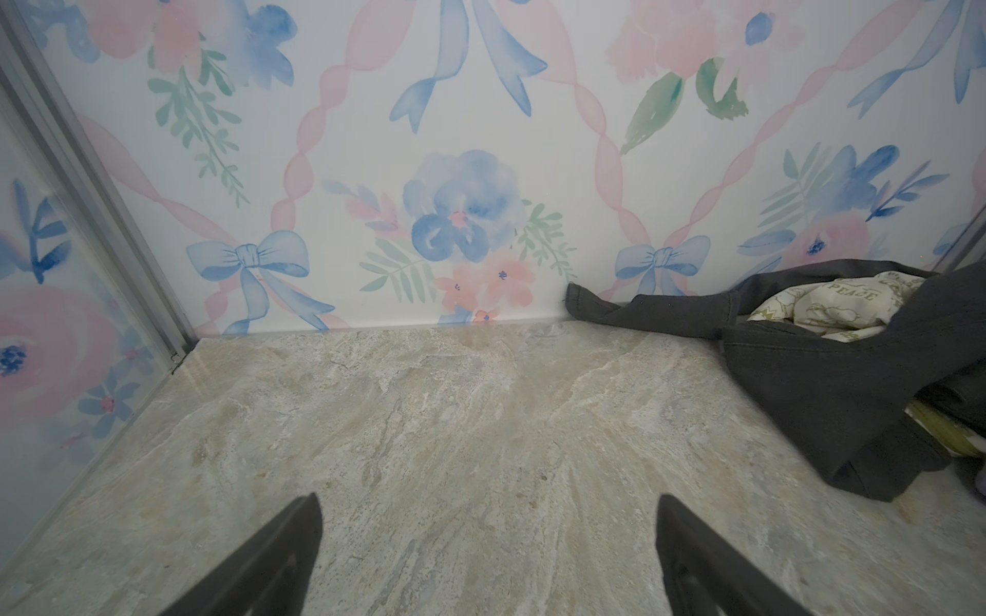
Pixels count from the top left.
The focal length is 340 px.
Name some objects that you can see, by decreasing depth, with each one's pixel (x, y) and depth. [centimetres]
1. white patterned cloth: [841, 310]; 41.6 cm
2. dark gray cloth garment: [842, 405]; 33.2 cm

